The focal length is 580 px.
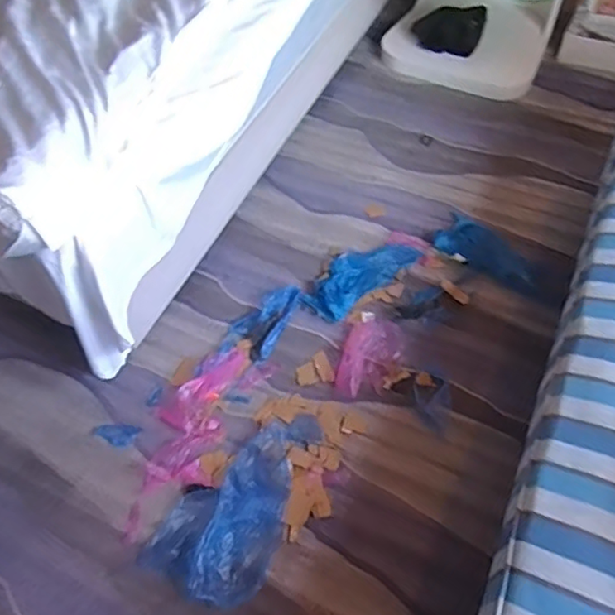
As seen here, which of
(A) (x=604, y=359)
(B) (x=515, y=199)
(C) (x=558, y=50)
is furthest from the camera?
(C) (x=558, y=50)

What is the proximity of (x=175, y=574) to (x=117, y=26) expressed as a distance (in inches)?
50.47

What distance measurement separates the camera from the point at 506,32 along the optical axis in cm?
201.4

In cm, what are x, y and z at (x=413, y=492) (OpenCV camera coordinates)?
(23.3, 40.9, 127.3)

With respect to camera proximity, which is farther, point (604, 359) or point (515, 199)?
point (515, 199)

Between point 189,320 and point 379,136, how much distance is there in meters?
0.896

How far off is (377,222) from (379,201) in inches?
3.68

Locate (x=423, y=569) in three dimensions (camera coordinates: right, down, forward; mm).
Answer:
(237, 537, 1181)

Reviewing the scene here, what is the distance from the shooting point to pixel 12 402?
4.717ft

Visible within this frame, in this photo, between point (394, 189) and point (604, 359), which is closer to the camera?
point (604, 359)

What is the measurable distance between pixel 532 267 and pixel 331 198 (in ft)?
2.031

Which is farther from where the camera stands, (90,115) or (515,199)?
(515,199)

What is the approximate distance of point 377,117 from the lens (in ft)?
6.400

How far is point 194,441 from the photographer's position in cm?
136.0

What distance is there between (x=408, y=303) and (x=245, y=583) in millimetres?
786

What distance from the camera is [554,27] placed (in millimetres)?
1990

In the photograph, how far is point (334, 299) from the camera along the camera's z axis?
5.093 ft

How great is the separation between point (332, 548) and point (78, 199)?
0.888 metres

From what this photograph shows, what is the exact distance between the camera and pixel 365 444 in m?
1.345

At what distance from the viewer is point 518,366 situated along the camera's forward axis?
1.473 metres

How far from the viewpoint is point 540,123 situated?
197.0 cm

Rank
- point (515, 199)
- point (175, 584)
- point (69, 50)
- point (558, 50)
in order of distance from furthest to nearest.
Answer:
point (558, 50) → point (515, 199) → point (69, 50) → point (175, 584)

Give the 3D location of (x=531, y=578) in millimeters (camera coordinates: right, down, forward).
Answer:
(325, 394, 838)
